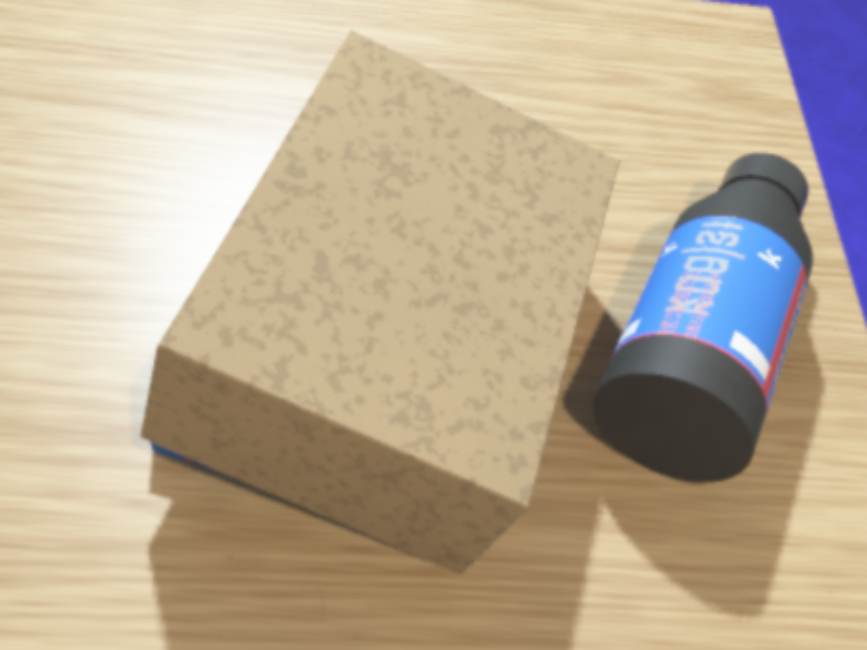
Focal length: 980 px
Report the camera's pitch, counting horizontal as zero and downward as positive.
~53 degrees.
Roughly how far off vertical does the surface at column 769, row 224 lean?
~81 degrees.
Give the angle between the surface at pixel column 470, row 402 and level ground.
~14 degrees.
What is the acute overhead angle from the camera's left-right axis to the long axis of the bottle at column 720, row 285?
~64 degrees.
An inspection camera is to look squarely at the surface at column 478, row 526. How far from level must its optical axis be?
~0 degrees.
